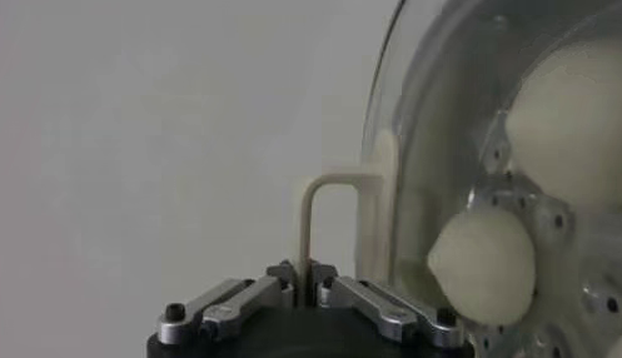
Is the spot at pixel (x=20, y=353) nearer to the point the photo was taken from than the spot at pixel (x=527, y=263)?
no
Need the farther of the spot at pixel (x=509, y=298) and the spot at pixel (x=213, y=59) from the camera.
the spot at pixel (x=213, y=59)
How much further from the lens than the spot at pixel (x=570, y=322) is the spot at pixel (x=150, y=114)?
232 mm
